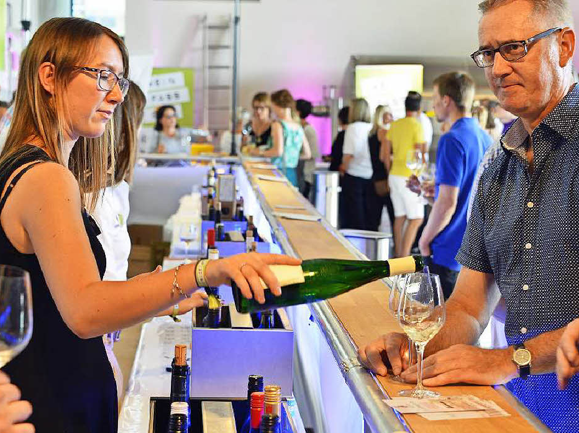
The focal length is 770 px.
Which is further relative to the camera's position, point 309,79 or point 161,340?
point 309,79

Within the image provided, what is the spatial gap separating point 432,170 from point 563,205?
3171mm

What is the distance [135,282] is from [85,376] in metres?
0.33

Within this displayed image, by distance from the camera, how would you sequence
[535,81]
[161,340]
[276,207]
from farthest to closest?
[276,207]
[161,340]
[535,81]

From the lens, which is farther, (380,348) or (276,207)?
(276,207)

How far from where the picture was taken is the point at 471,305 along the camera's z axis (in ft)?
5.71

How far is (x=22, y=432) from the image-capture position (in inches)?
35.0

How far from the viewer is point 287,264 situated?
1229mm

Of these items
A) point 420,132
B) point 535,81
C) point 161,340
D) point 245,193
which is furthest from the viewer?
point 420,132

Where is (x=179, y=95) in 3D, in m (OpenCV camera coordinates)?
(-1.85, -2.05, 12.98)

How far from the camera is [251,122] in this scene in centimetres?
967

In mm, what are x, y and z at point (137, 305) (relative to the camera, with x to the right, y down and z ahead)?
(-238, 140, 1201)

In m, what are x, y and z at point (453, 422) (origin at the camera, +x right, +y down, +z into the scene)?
(0.24, 0.30, 1.12)

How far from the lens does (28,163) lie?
132 cm

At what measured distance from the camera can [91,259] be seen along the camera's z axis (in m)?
1.23

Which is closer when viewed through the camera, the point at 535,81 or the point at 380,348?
the point at 380,348

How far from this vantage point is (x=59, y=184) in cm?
127

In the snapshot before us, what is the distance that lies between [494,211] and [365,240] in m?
2.87

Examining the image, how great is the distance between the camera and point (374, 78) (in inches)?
527

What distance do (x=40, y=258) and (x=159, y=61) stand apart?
13.2 metres

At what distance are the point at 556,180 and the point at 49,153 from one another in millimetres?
1031

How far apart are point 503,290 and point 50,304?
0.95 meters

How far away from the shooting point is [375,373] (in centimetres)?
136
